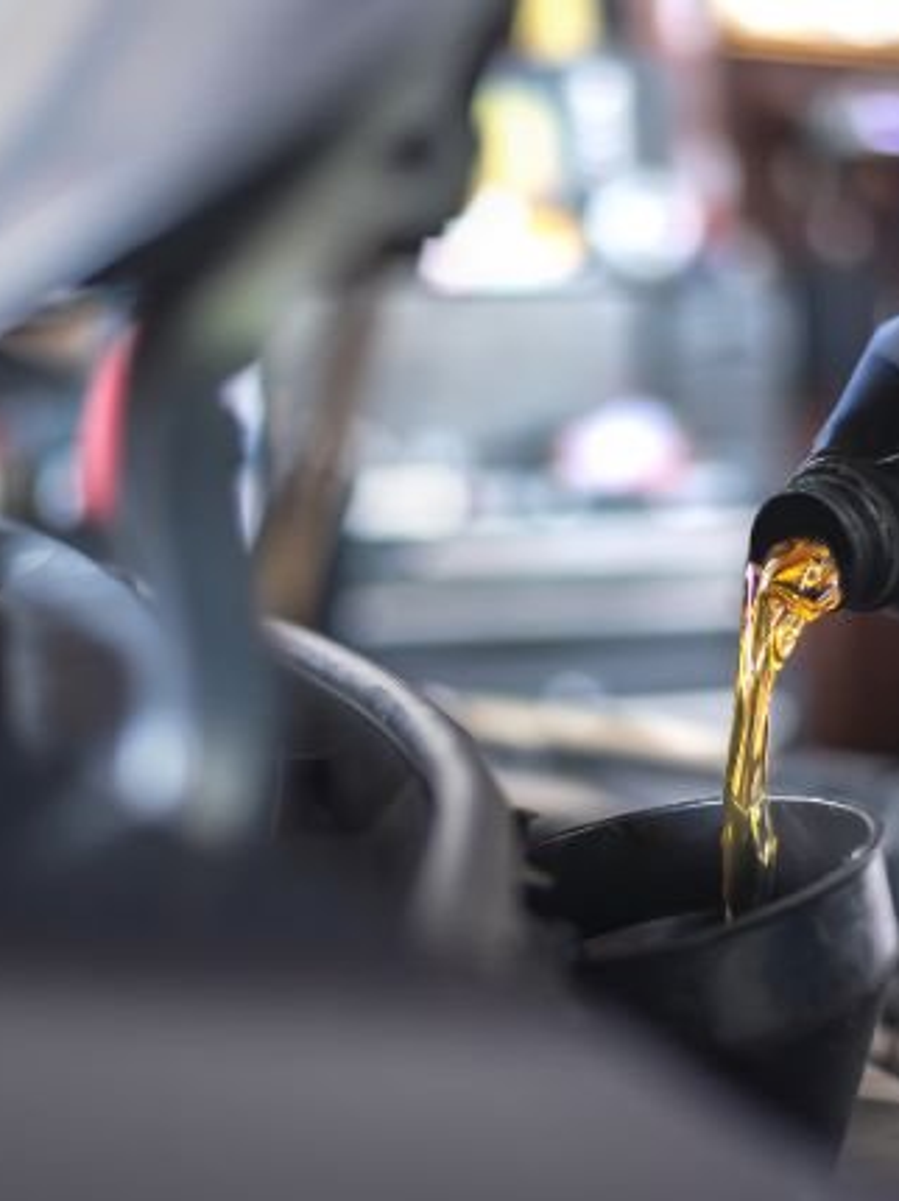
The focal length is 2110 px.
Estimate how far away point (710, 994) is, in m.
0.660
